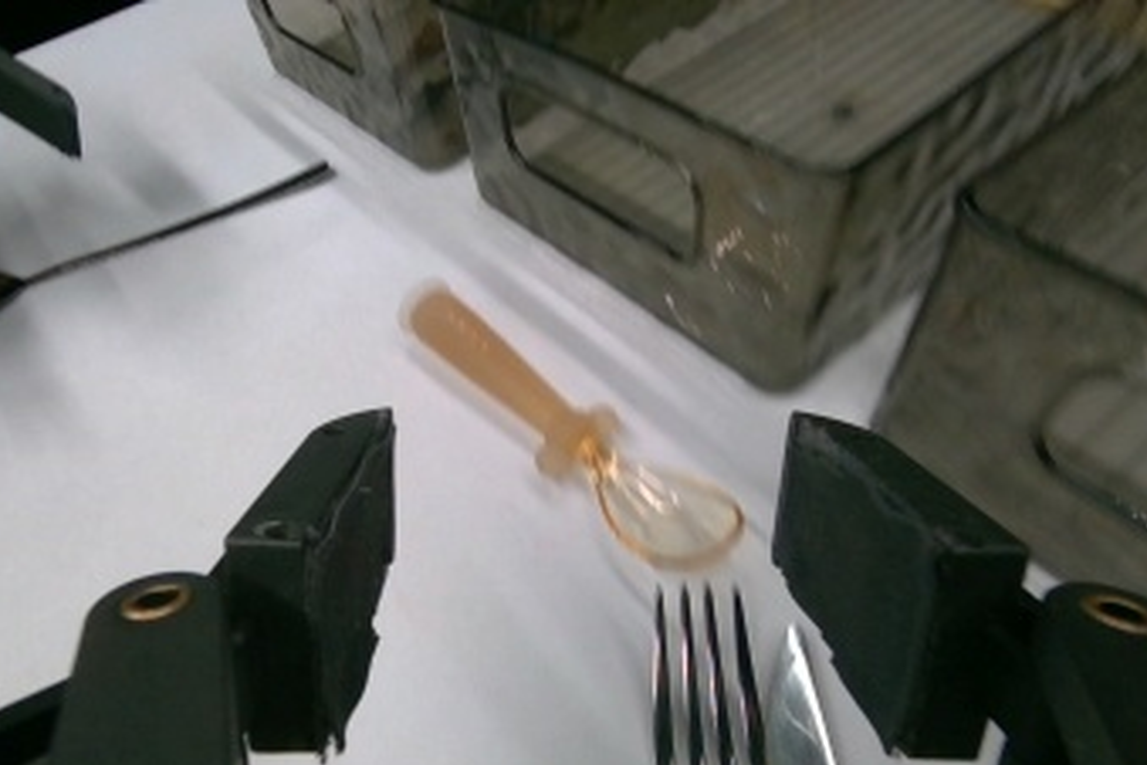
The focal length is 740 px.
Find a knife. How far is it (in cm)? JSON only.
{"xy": [806, 759], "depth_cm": 15.1}
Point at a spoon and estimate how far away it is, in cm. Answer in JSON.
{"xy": [671, 516], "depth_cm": 19.1}
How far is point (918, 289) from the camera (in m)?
0.223
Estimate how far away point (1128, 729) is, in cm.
5.2
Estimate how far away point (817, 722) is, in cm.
15.5
